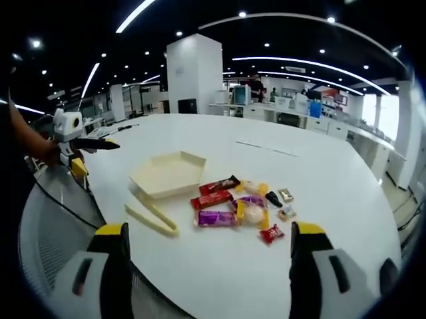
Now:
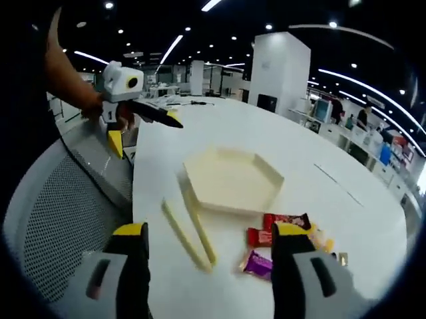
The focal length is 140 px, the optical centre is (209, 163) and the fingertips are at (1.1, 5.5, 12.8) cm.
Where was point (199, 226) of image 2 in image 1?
[156, 211]
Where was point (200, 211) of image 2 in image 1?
[153, 202]
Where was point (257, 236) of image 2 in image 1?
[198, 201]
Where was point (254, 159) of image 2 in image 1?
[181, 155]
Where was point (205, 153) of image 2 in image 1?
[143, 163]
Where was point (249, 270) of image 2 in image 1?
[202, 223]
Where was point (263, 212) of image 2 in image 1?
[197, 185]
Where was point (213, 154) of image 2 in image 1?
[149, 163]
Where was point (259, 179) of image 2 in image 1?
[188, 167]
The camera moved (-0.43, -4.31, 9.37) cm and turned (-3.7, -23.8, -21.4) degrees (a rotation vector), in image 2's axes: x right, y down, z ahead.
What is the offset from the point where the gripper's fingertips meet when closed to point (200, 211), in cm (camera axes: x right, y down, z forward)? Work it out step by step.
Same point in image 1: (153, 202)
Lens distortion: small
Without the rotation = (153, 202) rotated by (3.7, 23.8, 21.4) degrees = (205, 179)
Shift in y = 179 − 211 = -32 px
Pixels from centre = 179 − 163 = 16 px
Depth = (focal length × move down − pixels from centre × move ahead) ÷ shift = (140 × (-4.31) − 16 × 9.37) ÷ (-32) = (-603.4 − 149.92) ÷ (-32) = -753.32 ÷ (-32) = 23.5 cm
Right of the camera ≈ -1.7 cm
Down from the camera ≈ 8.5 cm
Offset = (right, down, depth) − fingertips = (-1.7, 8.5, 23.5) − (1.1, 5.5, 12.8) = (-2.8, 3.0, 10.7) cm
Between the fingers? no
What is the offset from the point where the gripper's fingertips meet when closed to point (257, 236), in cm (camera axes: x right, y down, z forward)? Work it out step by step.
Same point in image 1: (198, 201)
Lens distortion: too large to triangulate
Depth ≈ 18.3 cm
Right of the camera ≈ 7.2 cm
Down from the camera ≈ 11.1 cm
Offset = (right, down, depth) − fingertips = (7.2, 11.1, 18.3) − (1.1, 5.5, 12.8) = (6.1, 5.6, 5.5) cm
Between the fingers? no
